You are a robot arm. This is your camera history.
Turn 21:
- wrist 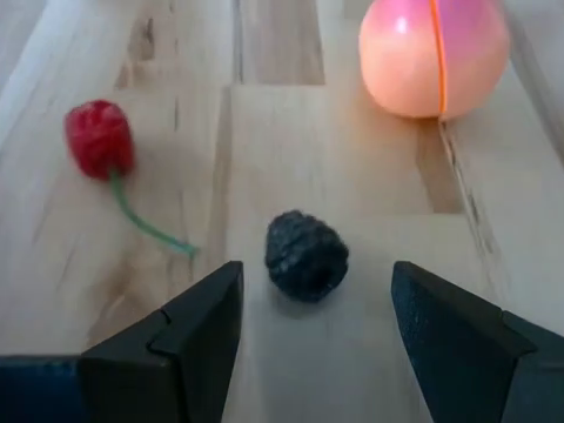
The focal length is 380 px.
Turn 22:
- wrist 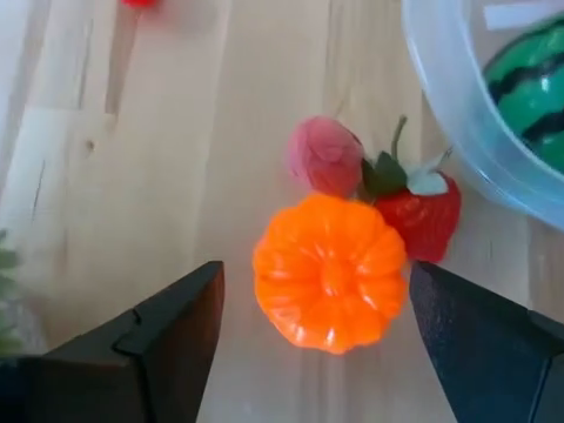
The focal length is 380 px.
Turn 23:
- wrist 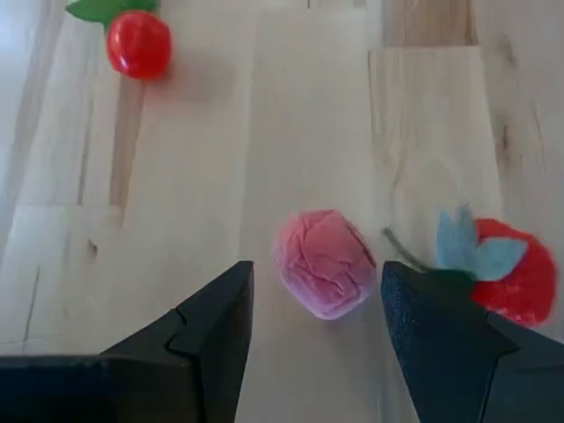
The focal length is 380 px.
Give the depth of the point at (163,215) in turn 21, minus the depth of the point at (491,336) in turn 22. 5 cm
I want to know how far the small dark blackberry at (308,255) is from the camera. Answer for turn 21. 10 cm
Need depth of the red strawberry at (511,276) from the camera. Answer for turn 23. 11 cm
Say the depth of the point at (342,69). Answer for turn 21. 16 cm
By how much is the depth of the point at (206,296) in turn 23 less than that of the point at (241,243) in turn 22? 7 cm
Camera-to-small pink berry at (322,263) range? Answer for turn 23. 11 cm
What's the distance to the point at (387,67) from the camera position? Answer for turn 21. 13 cm
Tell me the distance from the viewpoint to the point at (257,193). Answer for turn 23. 14 cm
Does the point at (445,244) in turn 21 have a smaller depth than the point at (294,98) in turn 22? yep
